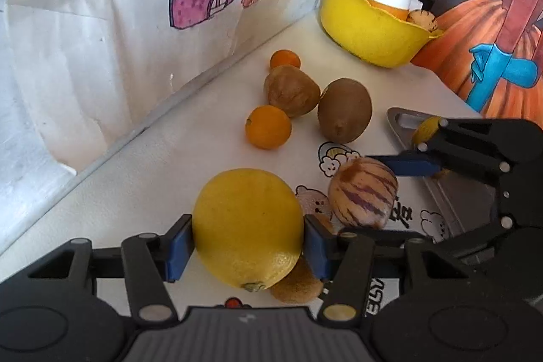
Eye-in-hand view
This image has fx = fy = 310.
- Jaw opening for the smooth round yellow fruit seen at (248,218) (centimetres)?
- 4.8 centimetres.
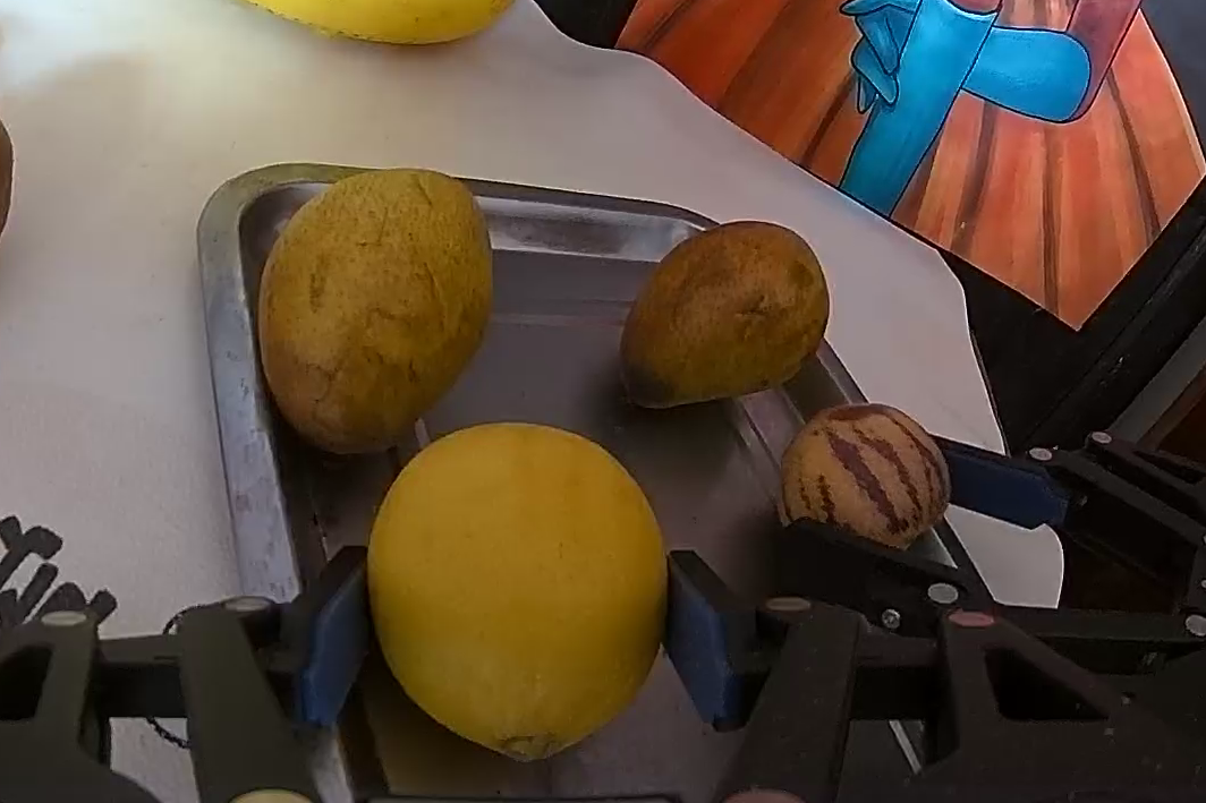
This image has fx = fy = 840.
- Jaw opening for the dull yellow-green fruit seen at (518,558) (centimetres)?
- 4.8 centimetres.
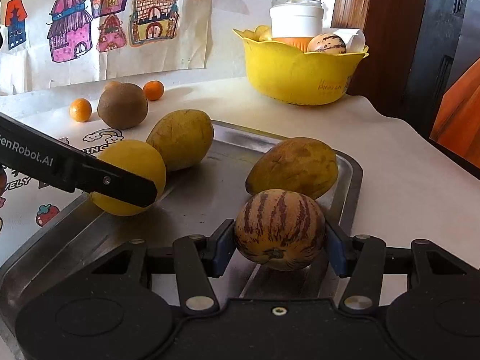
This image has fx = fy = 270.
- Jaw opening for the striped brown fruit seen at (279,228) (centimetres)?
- 4.3 centimetres.
